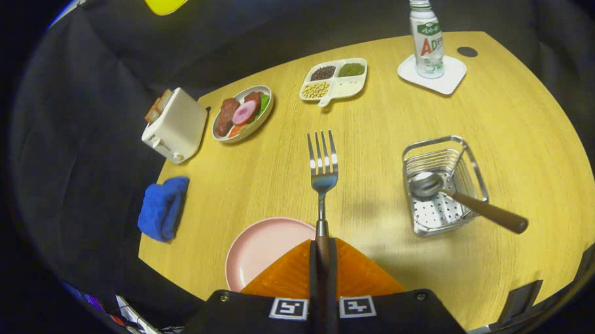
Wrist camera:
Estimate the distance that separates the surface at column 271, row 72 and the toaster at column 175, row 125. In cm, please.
37.7 centimetres

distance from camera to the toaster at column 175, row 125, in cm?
49.9 centimetres

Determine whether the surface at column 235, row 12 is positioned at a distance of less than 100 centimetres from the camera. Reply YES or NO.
YES

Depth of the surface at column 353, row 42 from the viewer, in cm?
54.5 centimetres

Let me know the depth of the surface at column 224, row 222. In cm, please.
37.6 centimetres

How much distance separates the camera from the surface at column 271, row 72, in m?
0.667 metres

